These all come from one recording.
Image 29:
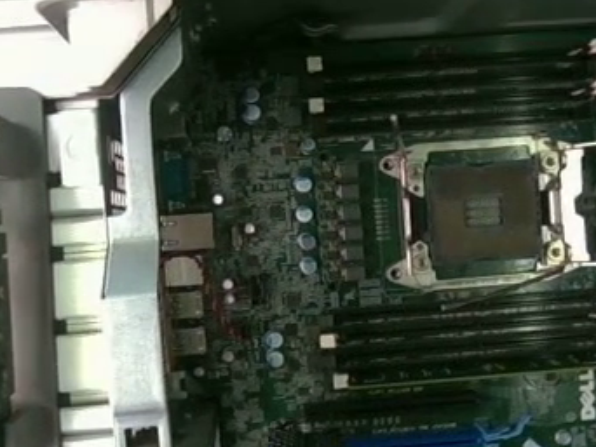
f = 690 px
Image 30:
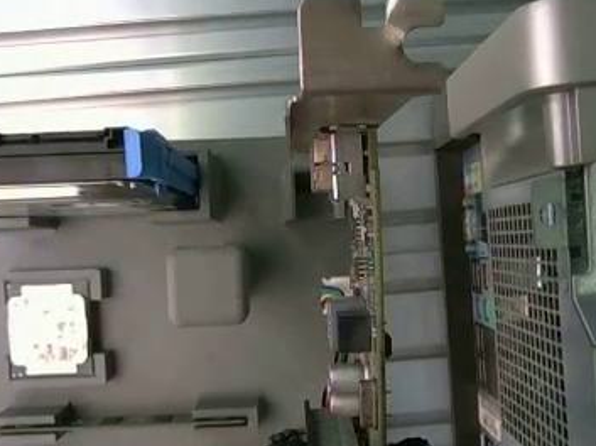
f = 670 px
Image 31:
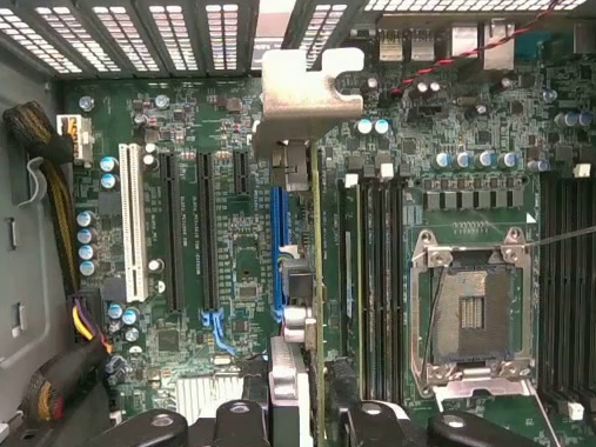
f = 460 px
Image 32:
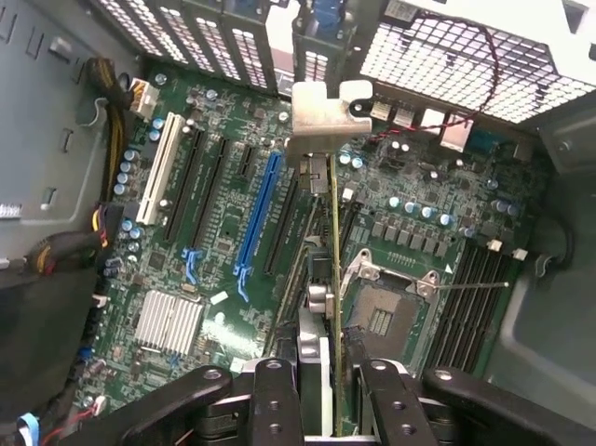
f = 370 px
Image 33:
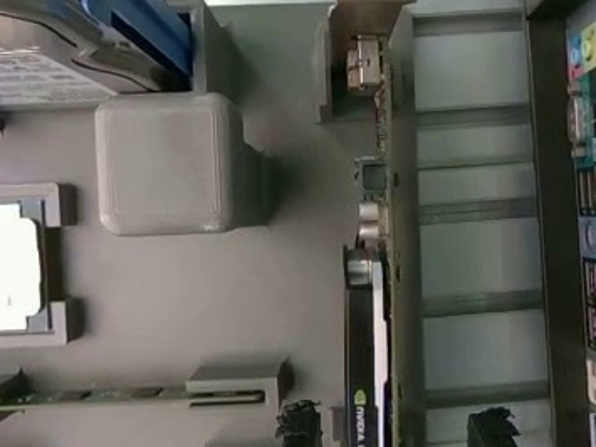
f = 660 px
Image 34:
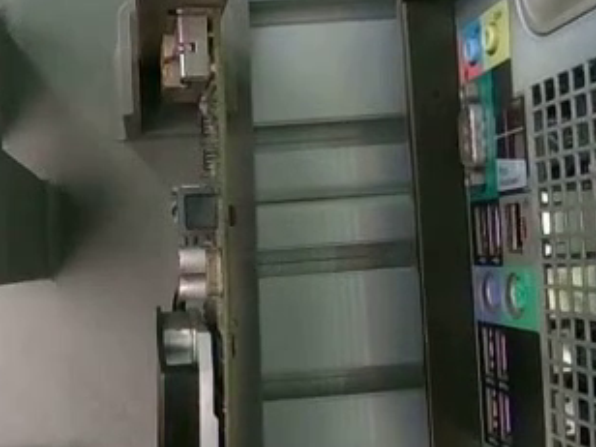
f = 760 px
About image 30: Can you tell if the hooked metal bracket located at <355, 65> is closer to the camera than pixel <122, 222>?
yes
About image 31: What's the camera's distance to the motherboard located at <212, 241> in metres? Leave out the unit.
0.261
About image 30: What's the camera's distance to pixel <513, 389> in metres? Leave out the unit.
0.307
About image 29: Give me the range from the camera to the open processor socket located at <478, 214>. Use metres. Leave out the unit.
0.357
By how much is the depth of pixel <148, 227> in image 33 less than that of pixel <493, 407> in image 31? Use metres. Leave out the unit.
0.150
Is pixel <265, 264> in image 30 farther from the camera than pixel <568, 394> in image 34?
yes
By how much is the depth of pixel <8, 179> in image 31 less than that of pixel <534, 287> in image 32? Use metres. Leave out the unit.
0.074
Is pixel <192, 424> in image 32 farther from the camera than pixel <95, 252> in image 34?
no
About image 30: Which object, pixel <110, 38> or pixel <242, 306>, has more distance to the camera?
pixel <110, 38>
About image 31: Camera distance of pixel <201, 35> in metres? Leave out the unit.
0.197
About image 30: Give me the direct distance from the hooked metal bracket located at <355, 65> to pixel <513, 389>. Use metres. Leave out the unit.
0.231
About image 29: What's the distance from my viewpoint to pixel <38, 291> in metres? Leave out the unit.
0.358
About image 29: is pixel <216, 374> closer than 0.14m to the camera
no
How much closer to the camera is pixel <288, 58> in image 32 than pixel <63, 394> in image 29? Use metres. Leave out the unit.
0.154
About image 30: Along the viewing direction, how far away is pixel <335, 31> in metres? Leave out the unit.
0.125
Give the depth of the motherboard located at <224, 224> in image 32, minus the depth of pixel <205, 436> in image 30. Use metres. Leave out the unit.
-0.093
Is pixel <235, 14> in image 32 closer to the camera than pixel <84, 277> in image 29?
yes
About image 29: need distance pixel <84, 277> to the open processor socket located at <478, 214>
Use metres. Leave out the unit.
0.211
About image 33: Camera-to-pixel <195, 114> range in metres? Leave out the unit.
0.138
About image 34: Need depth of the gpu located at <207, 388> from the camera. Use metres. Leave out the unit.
0.160
